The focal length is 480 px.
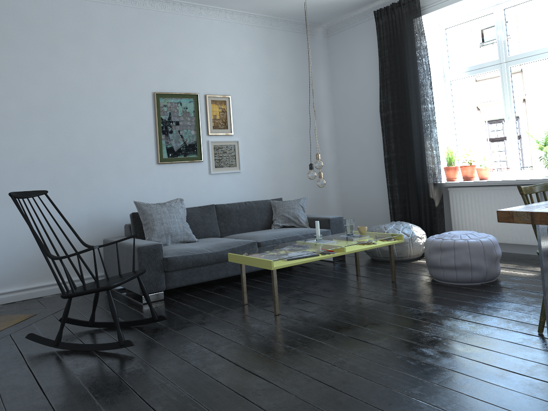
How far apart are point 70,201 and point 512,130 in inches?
188

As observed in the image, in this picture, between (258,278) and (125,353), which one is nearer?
(125,353)

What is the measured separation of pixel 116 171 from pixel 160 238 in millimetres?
1000

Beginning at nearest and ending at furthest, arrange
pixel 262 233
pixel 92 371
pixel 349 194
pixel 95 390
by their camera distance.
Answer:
pixel 95 390 < pixel 92 371 < pixel 262 233 < pixel 349 194

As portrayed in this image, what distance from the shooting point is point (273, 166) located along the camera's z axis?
246 inches

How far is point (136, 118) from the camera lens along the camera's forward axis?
16.9 ft

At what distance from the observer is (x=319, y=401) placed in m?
2.16

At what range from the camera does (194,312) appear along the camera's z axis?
3.70m

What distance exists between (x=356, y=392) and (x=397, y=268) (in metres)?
2.65

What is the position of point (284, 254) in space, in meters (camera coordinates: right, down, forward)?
(0.22, 0.96, 9.76)

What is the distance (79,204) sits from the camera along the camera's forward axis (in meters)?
4.85

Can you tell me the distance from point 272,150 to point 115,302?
2870 millimetres

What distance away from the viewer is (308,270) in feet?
16.3

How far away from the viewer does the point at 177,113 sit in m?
5.44

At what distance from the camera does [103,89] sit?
16.2ft

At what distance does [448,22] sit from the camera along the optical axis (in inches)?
225

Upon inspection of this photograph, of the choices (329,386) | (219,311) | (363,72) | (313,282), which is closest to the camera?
(329,386)

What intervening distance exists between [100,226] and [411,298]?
3.15m

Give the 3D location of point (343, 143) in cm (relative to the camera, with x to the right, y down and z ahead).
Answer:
(99, -89, 678)

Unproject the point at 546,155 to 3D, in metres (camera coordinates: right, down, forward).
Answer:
(2.68, -0.49, 4.66)

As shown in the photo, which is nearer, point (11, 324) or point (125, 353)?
point (125, 353)

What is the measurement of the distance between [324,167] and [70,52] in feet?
11.8

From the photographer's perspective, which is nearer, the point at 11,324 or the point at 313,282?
the point at 11,324
